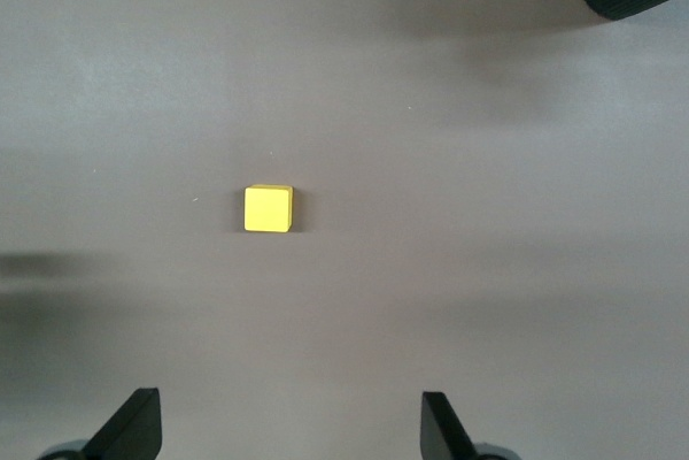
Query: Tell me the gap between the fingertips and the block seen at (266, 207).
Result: Measured from the fingertips, the block seen at (266, 207) is 0.366 m away.
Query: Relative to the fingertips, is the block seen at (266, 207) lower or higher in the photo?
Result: The block seen at (266, 207) is higher in the photo.
